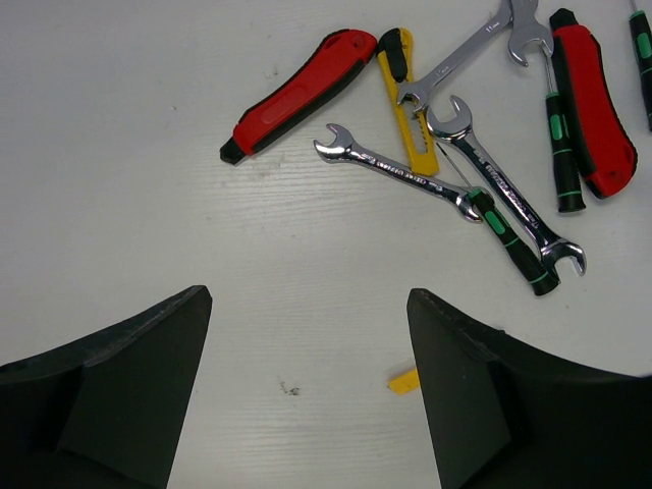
Determine whether the gripper is lined up with the yellow cutter @ (408, 101) to a tolerance of 50 millimeters. Write 1 for yes and 0 for no.
=> 0
How far in front of the end effector tip, along its axis, is the yellow cutter @ (408, 101)?
=> approximately 225 millimeters
